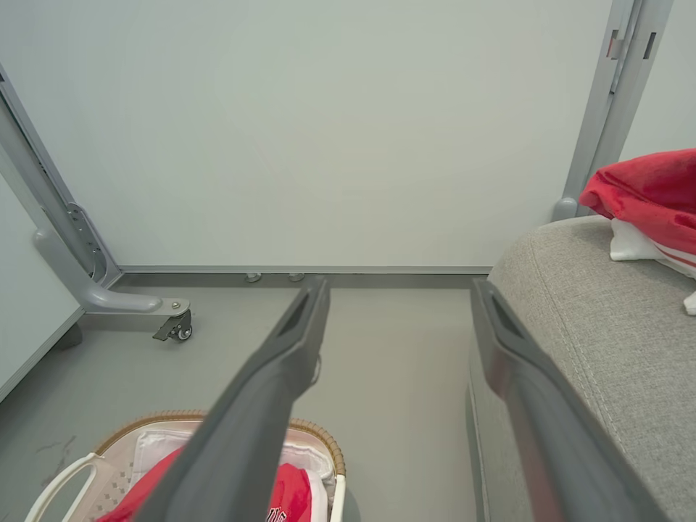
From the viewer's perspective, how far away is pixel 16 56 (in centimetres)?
60.2

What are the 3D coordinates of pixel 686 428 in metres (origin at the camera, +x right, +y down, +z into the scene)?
(0.191, 0.095, 0.175)

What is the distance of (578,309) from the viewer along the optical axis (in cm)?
26.9

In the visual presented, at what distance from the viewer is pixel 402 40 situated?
1.680 ft

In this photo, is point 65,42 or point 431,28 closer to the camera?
point 431,28

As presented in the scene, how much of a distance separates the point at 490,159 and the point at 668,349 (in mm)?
447

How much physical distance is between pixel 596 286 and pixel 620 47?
1.425ft

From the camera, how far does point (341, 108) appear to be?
0.58 m

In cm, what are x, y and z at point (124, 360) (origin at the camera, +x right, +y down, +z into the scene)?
(-43.6, 19.6, 73.4)

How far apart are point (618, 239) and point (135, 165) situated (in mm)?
773

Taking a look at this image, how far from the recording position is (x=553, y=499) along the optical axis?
0.173 feet

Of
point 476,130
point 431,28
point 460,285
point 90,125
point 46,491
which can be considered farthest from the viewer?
point 460,285

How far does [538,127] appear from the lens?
55.0 cm

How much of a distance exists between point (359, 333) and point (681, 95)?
2.225 ft

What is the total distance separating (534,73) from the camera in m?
0.51

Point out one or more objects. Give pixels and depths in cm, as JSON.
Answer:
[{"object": "caster", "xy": [174, 327], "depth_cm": 72.2}, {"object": "grey seat", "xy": [634, 362], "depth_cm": 21.6}]

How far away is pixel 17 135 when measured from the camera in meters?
0.66

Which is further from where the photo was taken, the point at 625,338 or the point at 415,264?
the point at 415,264
